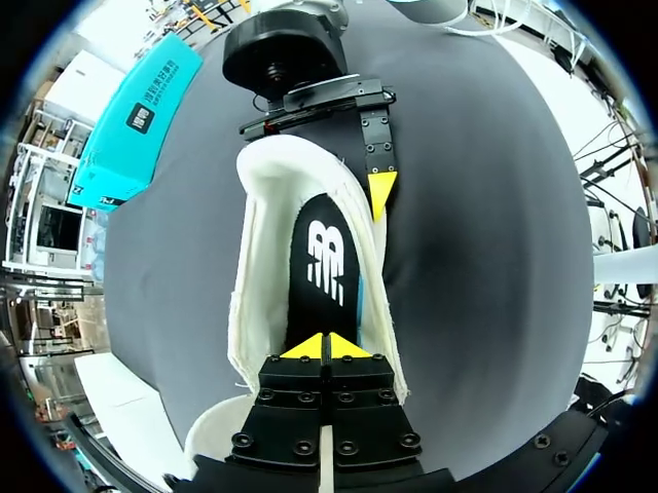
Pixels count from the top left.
[request] distance camera the spot at pixel (270, 257)
I need it in millimeters. No need to be exact.
[reply] approx. 142 millimetres
[request] distance camera the shoe at (262, 258)
I need it in millimeters. No need to be exact.
[reply] approx. 131 millimetres
[request] distance camera the black insole at (327, 267)
I need it in millimeters. No need to be exact.
[reply] approx. 155 millimetres
[request] distance camera the spot at pixel (454, 410)
I need it in millimeters. No need to be exact.
[reply] approx. 144 millimetres
[request] distance camera the spot at pixel (474, 344)
I need it in millimeters. No need to be exact.
[reply] approx. 149 millimetres
[request] distance camera the spot at pixel (483, 158)
I need it in millimeters. No need to be exact.
[reply] approx. 161 millimetres
[request] Work out whether the spot at pixel (171, 104) or the spot at pixel (399, 200) is the more distant one.
[reply] the spot at pixel (171, 104)
